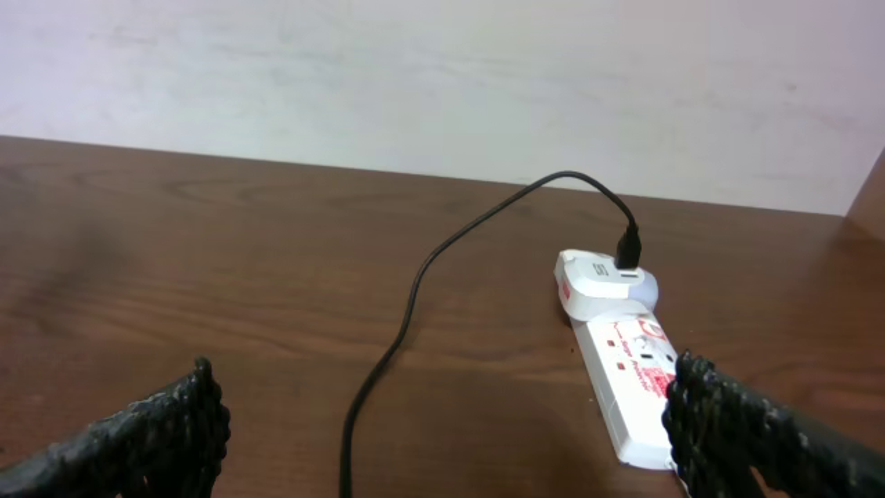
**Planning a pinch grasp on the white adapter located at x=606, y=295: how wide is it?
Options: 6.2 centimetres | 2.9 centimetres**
6.2 centimetres

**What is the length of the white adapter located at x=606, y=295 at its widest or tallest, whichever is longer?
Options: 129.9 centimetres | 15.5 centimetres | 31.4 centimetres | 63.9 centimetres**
15.5 centimetres

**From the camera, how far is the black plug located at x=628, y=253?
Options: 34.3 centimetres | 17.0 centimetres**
34.3 centimetres

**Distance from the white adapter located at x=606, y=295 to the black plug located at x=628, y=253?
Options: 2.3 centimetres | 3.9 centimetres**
3.9 centimetres

